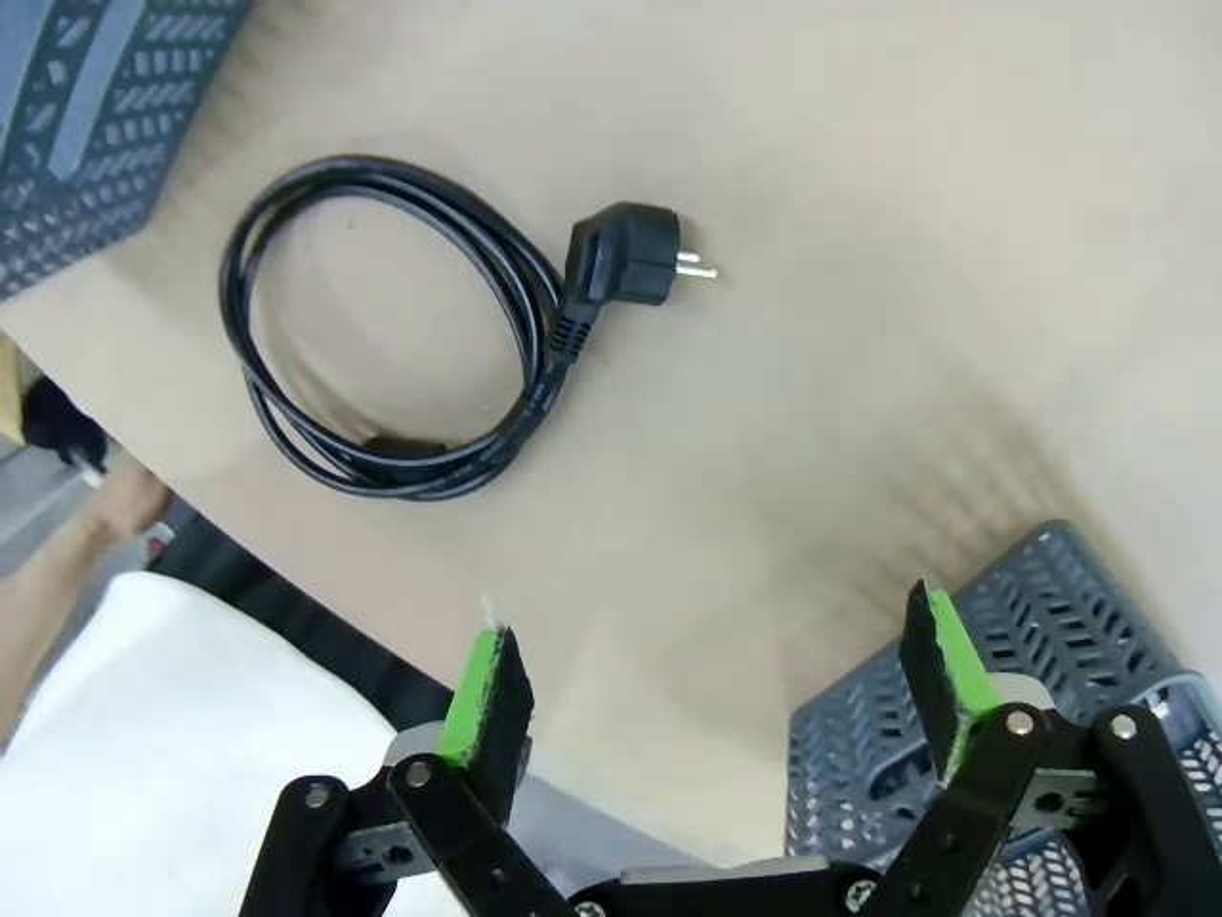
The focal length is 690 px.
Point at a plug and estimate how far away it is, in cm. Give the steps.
Pixel: (625, 256)
Edge pixels: (580, 221), (626, 300)
Span in pixels = √((626 − 580)² + (300 − 221)²) = 91 px
Actual span ≈ 3.4 cm
Distance from the camera = focal length × actual span / span in pixels = 690 × 3.4 / 91 = 25.8 cm
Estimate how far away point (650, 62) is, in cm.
23.0
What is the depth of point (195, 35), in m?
0.21
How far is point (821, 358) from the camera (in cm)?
27.7
